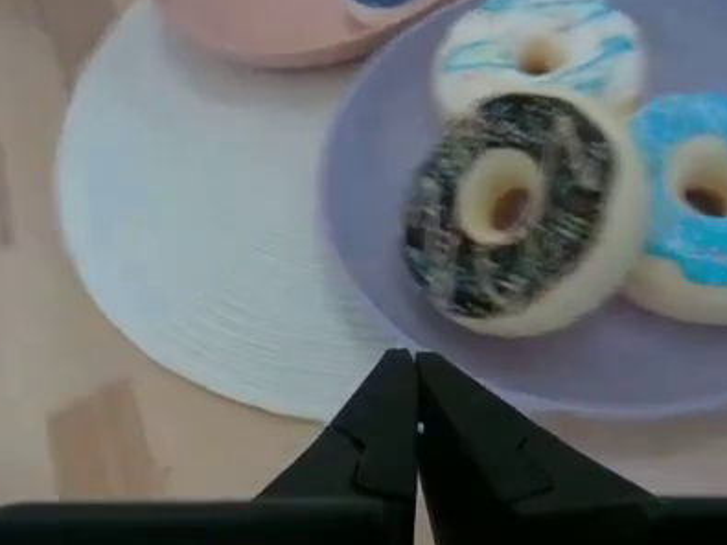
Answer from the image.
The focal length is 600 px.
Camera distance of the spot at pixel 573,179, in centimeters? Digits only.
16.9

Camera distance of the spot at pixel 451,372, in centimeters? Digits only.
9.6

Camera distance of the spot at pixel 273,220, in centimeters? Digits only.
25.6

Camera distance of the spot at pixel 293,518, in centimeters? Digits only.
3.5

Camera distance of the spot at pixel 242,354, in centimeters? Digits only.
22.7

